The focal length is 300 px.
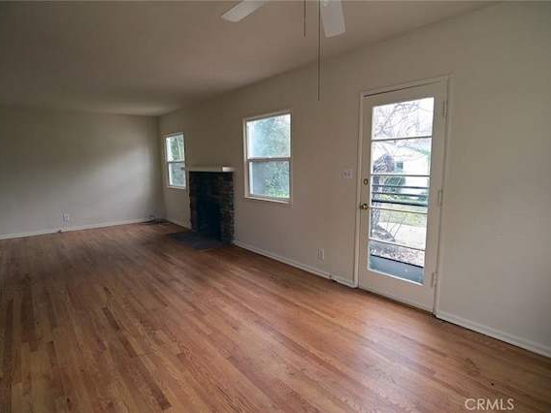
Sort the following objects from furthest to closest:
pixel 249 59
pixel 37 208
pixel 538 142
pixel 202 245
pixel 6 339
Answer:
1. pixel 37 208
2. pixel 202 245
3. pixel 249 59
4. pixel 6 339
5. pixel 538 142

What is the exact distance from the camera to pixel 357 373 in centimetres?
192

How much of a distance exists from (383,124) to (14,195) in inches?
260

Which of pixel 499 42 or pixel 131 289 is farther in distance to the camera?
pixel 131 289

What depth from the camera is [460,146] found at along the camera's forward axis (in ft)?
7.63

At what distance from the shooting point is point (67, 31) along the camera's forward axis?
253 centimetres

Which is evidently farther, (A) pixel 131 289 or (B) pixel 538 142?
(A) pixel 131 289

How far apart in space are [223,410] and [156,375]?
571 millimetres

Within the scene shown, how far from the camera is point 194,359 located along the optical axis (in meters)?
2.13

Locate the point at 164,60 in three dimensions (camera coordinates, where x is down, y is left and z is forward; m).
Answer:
(-1.56, 1.18, 3.25)

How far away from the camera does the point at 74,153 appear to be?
20.5 ft

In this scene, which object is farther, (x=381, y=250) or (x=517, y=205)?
(x=381, y=250)

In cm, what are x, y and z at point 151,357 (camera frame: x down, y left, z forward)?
(108, 88, 217)

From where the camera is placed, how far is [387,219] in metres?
2.85

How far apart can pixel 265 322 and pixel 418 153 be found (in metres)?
1.99

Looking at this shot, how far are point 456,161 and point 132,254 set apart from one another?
14.5 feet

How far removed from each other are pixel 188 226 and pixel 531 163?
5811mm

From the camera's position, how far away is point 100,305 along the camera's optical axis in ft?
9.75

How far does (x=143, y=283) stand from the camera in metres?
3.51

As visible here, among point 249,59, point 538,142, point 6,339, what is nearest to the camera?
point 538,142

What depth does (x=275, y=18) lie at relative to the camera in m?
2.33

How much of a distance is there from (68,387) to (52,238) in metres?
4.88

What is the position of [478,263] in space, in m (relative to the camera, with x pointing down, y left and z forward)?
(0.45, -1.61, 2.32)
